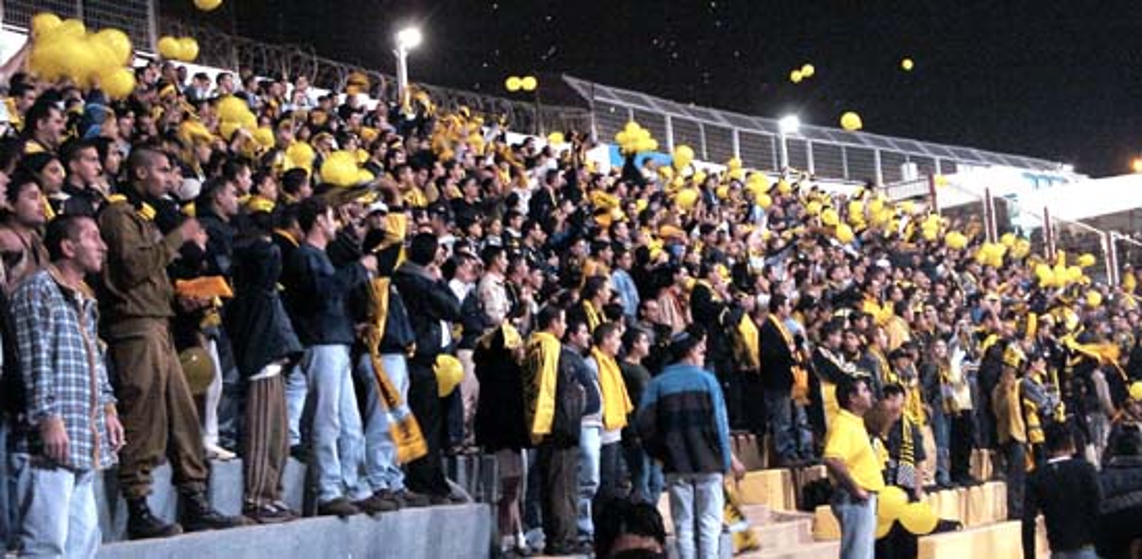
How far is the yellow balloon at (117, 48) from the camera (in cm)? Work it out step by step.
Edge pixels: (96, 32), (129, 64)
True size ~ 30.6 cm
Size in pixels = sqrt((129 - 96)**2 + (64 - 32)**2) = 46 px
Focal length ~ 1680 px
Depth = focal length * true size / size in pixels = 1680 * 30.6 / 46 = 1117.6 cm
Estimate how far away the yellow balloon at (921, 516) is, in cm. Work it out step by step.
Edge pixels: (897, 518), (940, 518)
True size ~ 31.3 cm
Size in pixels = 940 - 897 = 43 px
Depth = focal length * true size / size in pixels = 1680 * 31.3 / 43 = 1222.9 cm
